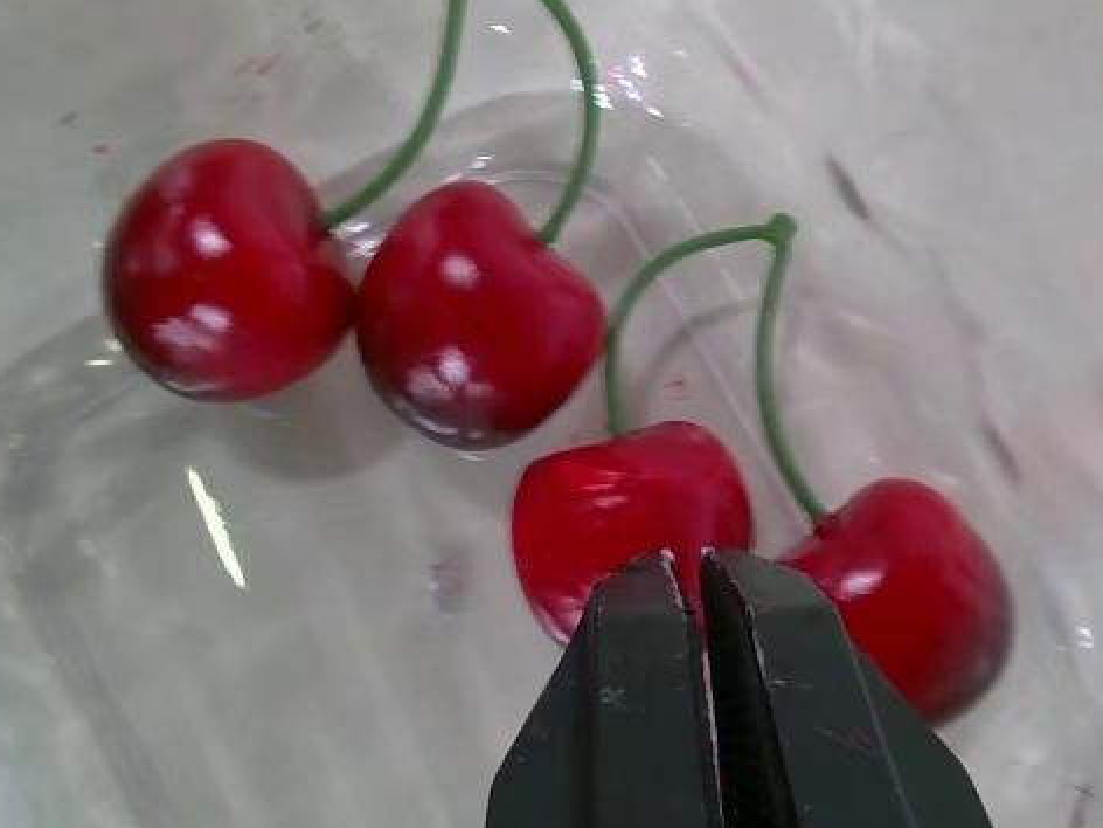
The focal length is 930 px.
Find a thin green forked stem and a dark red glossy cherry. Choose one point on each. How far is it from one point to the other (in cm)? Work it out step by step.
Thin green forked stem: at (585, 169), depth ≈ 13.0 cm
Dark red glossy cherry: at (225, 281), depth ≈ 11.1 cm
Gap across the image ≈ 4.7 cm
Depth gap = 13.0 − 11.1 = 1.9 cm
Total distance = √(gap across the image² + depth gap²) = √(4.7² + 1.9²) = 5.1 cm
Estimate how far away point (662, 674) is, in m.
0.071
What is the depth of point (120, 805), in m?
0.130
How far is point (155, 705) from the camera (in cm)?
13.1
